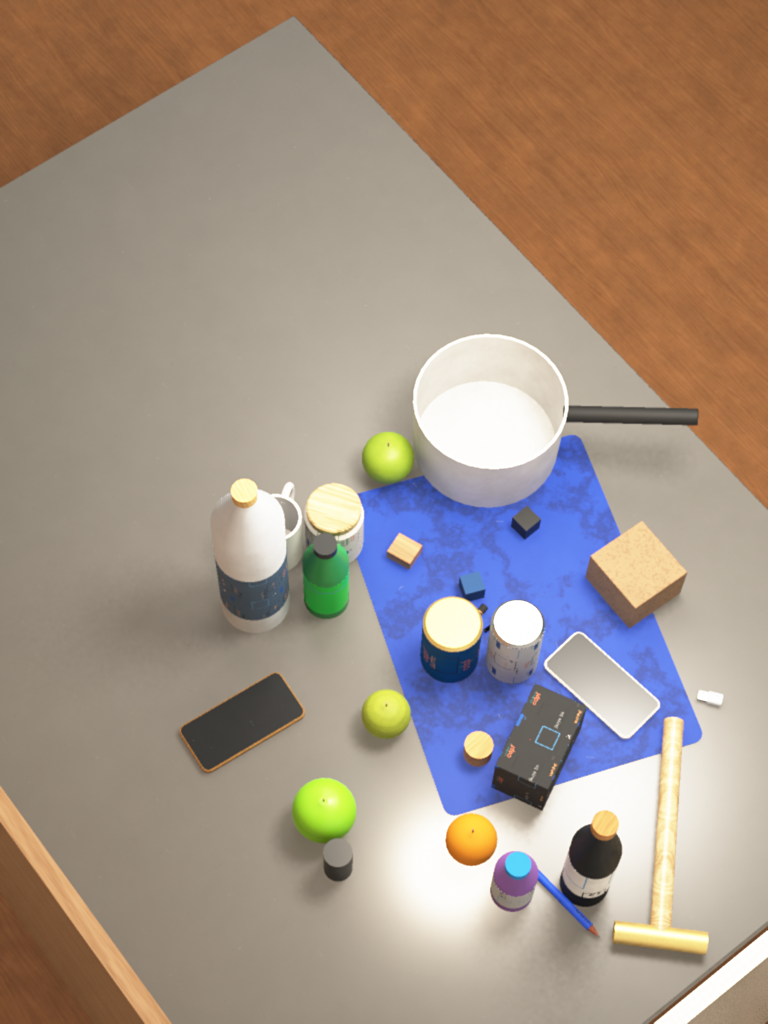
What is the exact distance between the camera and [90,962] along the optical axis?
2.088 meters

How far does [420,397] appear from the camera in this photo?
2664mm

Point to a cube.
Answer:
(525,522)

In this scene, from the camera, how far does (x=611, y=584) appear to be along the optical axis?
100.52 inches

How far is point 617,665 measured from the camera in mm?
2554

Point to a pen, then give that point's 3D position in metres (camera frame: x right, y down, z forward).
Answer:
(567, 904), at (0.220, 0.471, 2.413)

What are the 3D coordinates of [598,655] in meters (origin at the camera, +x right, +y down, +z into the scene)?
(0.273, 0.183, 2.560)

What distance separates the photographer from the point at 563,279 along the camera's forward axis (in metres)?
3.596

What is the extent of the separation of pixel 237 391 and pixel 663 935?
92.3cm

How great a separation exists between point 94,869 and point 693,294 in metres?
1.676

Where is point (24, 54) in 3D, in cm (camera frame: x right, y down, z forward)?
(-68.0, -86.5, 380.8)

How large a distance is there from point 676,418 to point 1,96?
1743 millimetres

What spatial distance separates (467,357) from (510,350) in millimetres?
59

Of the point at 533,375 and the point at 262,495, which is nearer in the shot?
the point at 262,495

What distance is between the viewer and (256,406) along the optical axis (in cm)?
272.9

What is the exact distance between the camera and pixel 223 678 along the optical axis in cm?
254.9

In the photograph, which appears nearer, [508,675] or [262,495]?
[262,495]

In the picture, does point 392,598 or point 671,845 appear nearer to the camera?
point 671,845

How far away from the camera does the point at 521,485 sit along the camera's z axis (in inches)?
103.34
